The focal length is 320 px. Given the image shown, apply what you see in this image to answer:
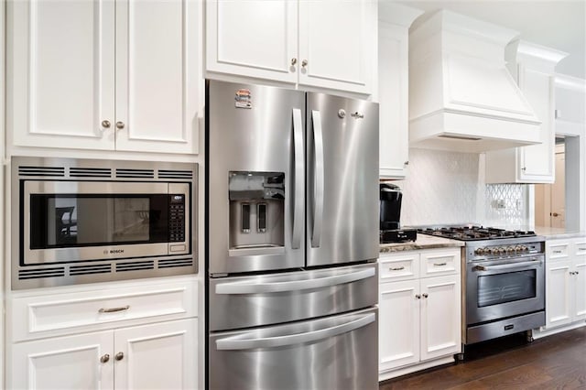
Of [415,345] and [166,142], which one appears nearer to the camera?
[166,142]

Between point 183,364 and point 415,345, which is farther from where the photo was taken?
point 415,345

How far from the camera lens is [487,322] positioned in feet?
8.04

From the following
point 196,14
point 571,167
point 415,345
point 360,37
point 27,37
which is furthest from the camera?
point 571,167

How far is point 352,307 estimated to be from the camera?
1.72 meters

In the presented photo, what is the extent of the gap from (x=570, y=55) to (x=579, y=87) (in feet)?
2.96

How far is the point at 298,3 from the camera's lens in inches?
66.9

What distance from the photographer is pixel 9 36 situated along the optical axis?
127 centimetres

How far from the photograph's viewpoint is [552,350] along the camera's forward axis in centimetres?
269

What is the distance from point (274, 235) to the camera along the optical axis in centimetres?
160

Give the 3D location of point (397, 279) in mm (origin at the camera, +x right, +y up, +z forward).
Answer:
(718, -580, 2168)

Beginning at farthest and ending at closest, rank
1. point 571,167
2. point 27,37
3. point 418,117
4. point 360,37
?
point 571,167 → point 418,117 → point 360,37 → point 27,37

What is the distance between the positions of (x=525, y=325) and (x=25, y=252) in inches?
135

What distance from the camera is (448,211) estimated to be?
319cm

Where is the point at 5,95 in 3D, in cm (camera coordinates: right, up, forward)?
(-116, 40, 128)

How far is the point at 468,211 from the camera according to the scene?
3.31 m

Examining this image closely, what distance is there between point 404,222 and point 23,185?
2.73 meters

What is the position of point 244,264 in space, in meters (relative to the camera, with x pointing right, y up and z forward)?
(-0.23, -0.33, 1.50)

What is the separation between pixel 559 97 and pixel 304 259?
4180 millimetres

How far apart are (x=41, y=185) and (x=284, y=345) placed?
1.27m

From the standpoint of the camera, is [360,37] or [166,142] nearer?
[166,142]

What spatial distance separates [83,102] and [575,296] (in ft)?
13.5

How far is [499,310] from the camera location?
2494 mm
